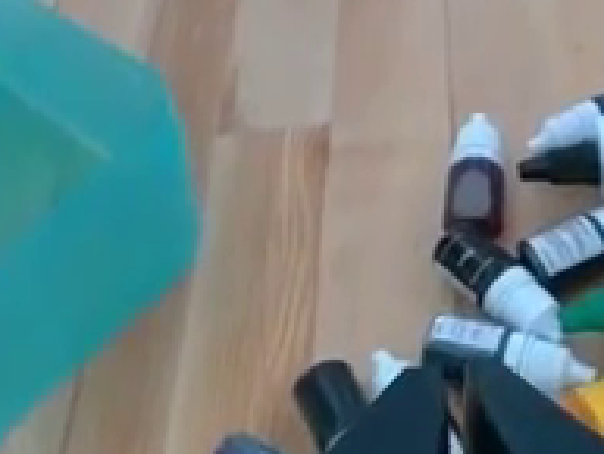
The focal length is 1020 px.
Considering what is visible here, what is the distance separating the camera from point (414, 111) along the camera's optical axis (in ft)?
1.212

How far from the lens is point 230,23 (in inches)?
16.71

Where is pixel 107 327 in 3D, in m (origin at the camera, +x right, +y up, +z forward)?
(-0.062, -0.033, 0.332)

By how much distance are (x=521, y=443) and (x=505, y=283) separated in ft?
0.709

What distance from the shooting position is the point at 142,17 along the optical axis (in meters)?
0.440

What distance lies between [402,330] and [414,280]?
1.9cm

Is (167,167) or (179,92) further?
(179,92)

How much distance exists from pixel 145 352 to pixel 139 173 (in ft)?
0.197

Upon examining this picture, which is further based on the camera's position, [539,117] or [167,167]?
[539,117]

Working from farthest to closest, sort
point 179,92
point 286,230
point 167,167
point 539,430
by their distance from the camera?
point 179,92 → point 286,230 → point 167,167 → point 539,430

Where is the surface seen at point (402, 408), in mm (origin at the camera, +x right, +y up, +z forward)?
(9, -17, 92)

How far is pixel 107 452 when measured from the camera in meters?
0.310

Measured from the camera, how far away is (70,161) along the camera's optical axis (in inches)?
15.32

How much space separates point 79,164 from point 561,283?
0.616 feet

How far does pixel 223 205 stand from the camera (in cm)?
36.2

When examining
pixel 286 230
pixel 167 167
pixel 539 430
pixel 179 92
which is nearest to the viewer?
pixel 539 430

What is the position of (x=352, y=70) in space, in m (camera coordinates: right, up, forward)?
(0.020, 0.060, 0.390)

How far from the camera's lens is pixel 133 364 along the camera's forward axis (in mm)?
328

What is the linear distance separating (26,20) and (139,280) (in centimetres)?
10.5

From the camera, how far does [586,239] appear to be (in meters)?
0.297

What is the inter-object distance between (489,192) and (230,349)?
9.6cm

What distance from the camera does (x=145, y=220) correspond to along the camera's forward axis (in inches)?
12.66
